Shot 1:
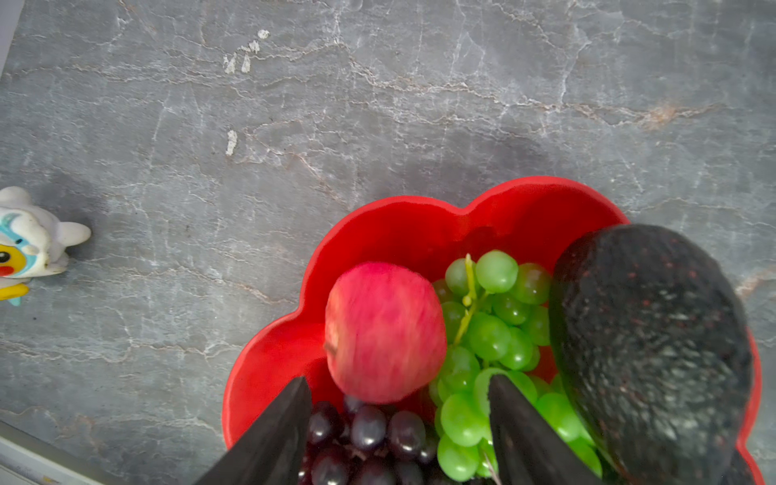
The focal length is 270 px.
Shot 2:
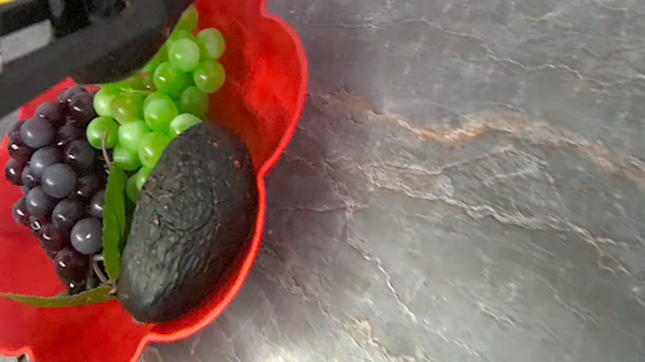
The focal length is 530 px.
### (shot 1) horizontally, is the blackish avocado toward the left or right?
right

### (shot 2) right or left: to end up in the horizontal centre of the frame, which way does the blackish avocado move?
right

